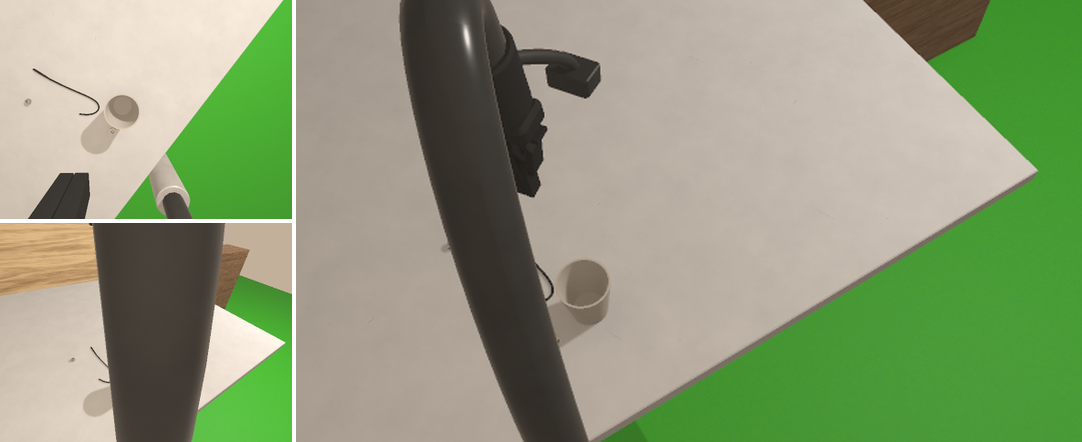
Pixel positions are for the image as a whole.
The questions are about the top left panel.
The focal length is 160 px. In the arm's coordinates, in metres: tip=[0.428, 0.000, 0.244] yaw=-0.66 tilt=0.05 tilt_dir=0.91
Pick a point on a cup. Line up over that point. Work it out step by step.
Cup: at (121, 111)
Spot straight below the gripper: (108, 113)
Offset right in the image ≈ 0.028 m
Offset up in the image ≈ -0.007 m
Image right, in the arm's axes = (cos(yaw), sin(yaw)) = (cos(-0.66), sin(-0.66)) = (0.790, -0.613)
Image up, in the arm's axes = (-sin(yaw), cos(yaw)) = (0.613, 0.790)
Move = offset right × image right + offset up × image up = 0.028 × (0.790, -0.613) + (-0.007) × (0.613, 0.790) = (0.018, -0.023) m
Goal = tip + move = (0.428, 0.000) + (0.018, -0.023) = (0.446, -0.023) m
Length of the move = √(0.018² + (-0.023)²) = 0.029 m
Lined up before moving (within 0.02 m)? 0.029 ≥ 0.02, so no
